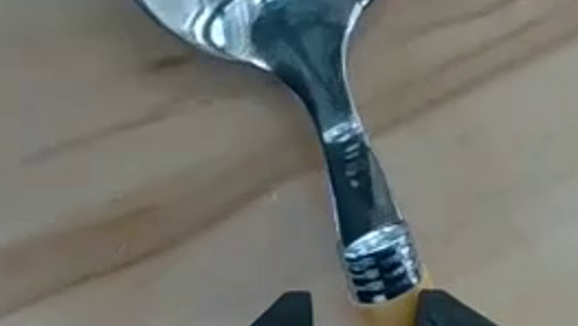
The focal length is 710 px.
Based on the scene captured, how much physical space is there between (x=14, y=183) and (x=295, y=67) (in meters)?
0.041

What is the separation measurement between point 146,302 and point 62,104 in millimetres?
32

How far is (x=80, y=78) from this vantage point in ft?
0.310

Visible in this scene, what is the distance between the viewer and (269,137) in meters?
0.103

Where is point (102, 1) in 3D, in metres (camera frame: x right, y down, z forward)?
(-0.024, -0.020, 0.092)

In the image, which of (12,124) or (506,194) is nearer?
(12,124)

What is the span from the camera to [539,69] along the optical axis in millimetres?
111

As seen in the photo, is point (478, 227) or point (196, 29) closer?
point (196, 29)

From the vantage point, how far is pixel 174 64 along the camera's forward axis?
9.7cm

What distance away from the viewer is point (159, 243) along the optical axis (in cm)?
10.4

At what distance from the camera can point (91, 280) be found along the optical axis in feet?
0.337

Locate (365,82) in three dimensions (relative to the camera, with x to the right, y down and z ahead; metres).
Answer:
(0.011, -0.012, 0.104)

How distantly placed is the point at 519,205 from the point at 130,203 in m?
0.063

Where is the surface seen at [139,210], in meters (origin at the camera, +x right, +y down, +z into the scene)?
(-0.021, 0.007, 0.102)

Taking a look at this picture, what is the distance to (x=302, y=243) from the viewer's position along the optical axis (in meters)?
0.109

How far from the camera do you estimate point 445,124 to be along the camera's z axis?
0.359 ft

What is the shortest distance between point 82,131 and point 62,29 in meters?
0.013

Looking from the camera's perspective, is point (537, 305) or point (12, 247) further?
point (537, 305)

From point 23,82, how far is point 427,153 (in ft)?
0.193

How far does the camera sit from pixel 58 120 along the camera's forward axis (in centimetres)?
9.5
